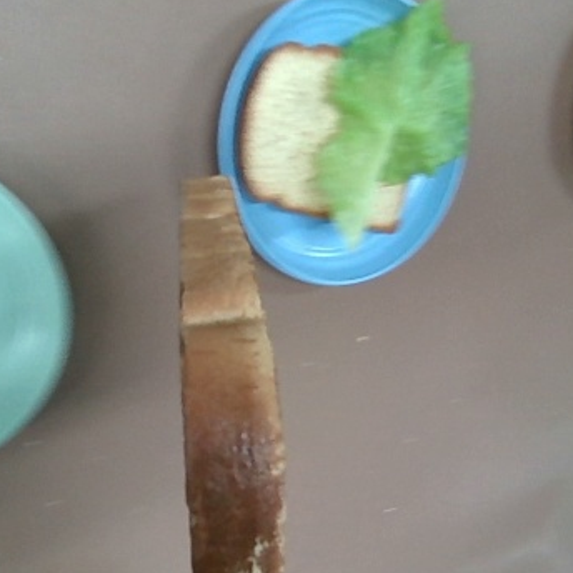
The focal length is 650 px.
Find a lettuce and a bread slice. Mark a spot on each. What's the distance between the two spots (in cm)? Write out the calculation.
Lettuce: pixel (402, 75), depth: about 42.5 cm
Bread slice: pixel (232, 420), depth: about 12.0 cm
Difference across the image: about 22.5 cm
Depth difference = 42.5 - 12.0 = 30.5 cm
Total distance = sqrt(difference across the image^2 + depth difference^2) = sqrt(22.5^2 + 30.5^2) = 37.9 cm
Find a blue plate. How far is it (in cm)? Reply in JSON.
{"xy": [302, 245], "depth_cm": 47.4}
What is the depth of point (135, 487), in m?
0.493
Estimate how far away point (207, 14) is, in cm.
39.5
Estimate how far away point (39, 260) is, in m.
0.381
